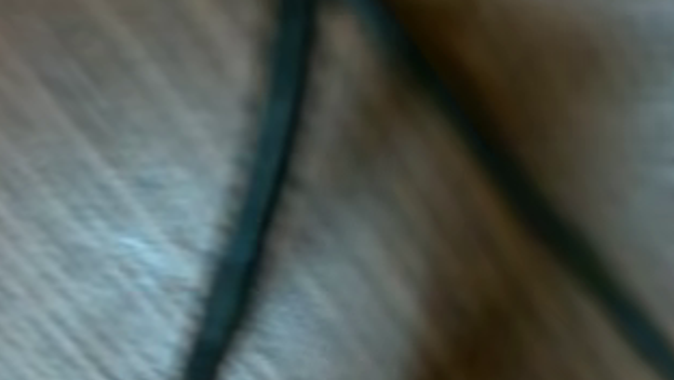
Input: Tell me the distance between the camera and the spot at (199, 191). Report lengths in mm.
Output: 93mm
Input: Say the depth of the spot at (487, 184). Report lengths in mm.
Output: 86mm
Input: Between the spot at (126, 197) and the spot at (465, 16), what's the distance? Report lengths in mm.
Output: 49mm
Input: The spot at (199, 191) and the spot at (78, 119): distance? Report lengths in mm.
Output: 17mm
Input: How far into the scene is the spot at (238, 141), counting from the camera? Report lengths in mm.
Output: 89mm
Input: Any idea how far the spot at (238, 141) is from the spot at (487, 184)? Report lengths in mm.
Output: 31mm
Input: Depth estimate for the spot at (78, 119), please. Report lengths in mm.
Output: 92mm
Input: Estimate how far from the lens the spot at (396, 329) is. Report lengths in mm.
Output: 95mm
